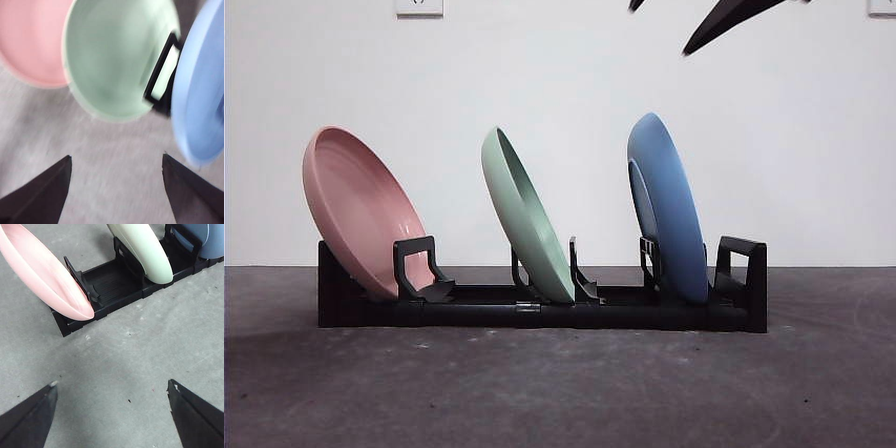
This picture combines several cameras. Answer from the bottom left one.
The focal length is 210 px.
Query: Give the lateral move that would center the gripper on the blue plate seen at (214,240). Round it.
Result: Probably 18 cm to the right.
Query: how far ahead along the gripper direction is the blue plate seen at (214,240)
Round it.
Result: Roughly 32 cm ahead of the tips.
